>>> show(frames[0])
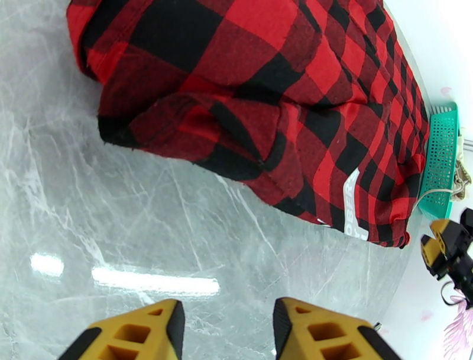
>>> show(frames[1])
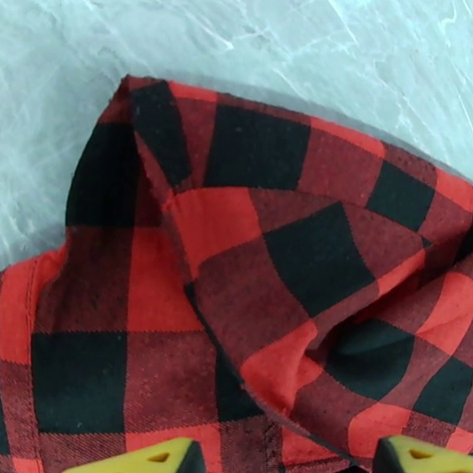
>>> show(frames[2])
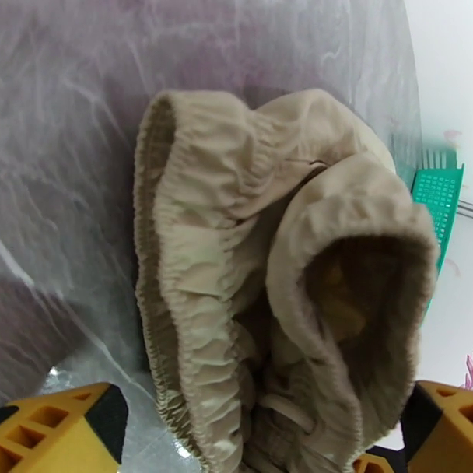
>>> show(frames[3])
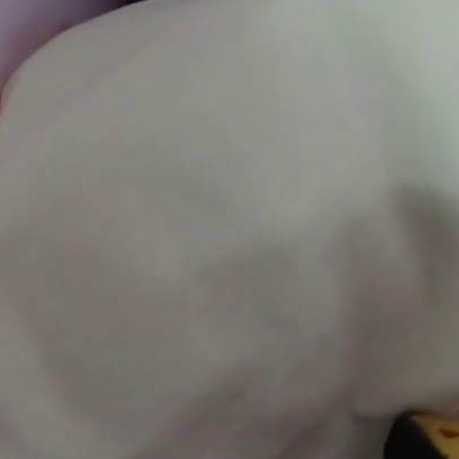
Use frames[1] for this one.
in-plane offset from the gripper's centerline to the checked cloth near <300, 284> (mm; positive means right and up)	(+2, +14)
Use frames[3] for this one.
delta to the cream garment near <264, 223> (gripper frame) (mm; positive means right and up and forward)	(+10, +44, +17)
